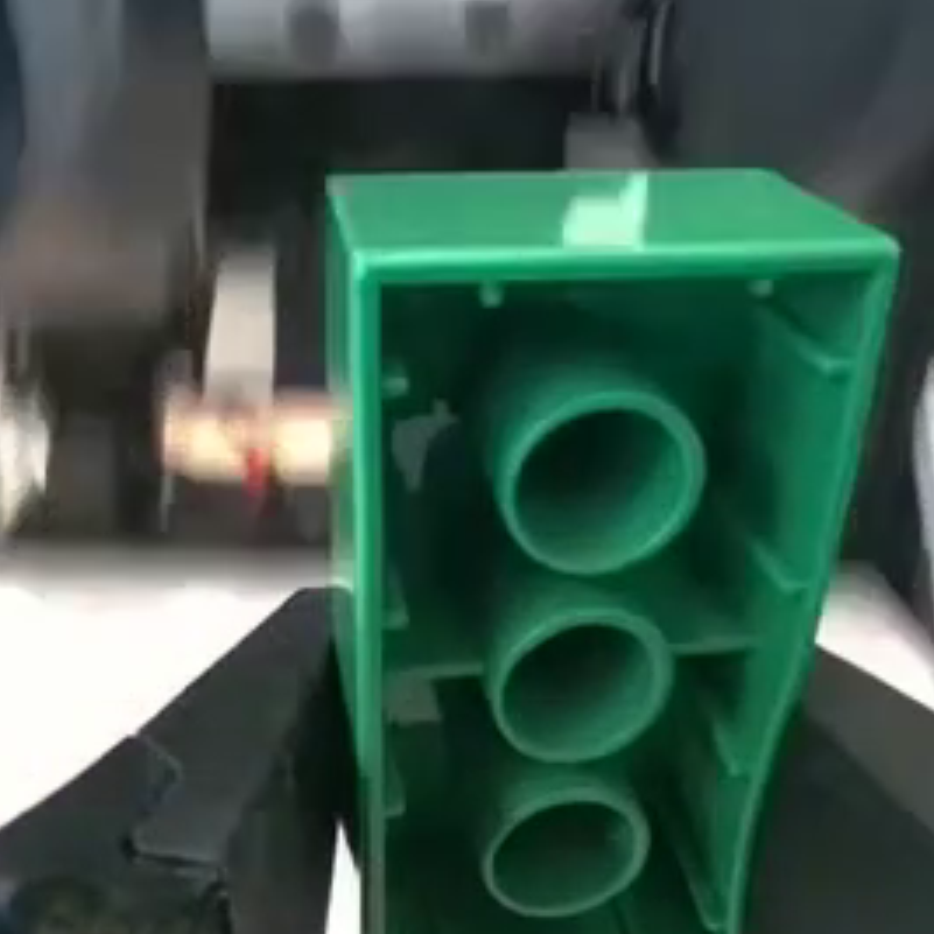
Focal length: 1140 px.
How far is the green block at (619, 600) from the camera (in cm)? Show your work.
Actual size ≈ 3.1 cm
Edge pixels: (345, 605), (821, 597)
Size in pixels = sqrt((821 - 345)^2 + (605 - 597)^2) = 476 px
Distance from the camera = focal length * actual size / size in pixels = 1140 * 3.1 / 476 = 7.4 cm
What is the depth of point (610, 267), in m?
0.064
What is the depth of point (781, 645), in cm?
7.6
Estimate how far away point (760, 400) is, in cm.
7.5
